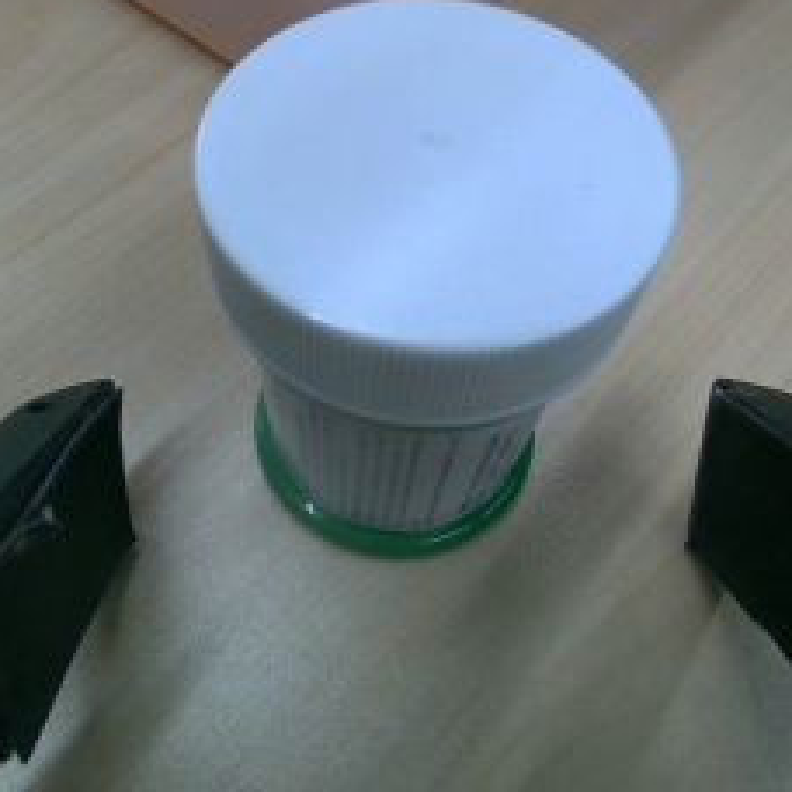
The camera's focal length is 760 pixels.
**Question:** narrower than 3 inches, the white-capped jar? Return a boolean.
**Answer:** true

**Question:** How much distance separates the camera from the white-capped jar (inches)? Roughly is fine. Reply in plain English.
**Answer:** Depth: 2 inches.

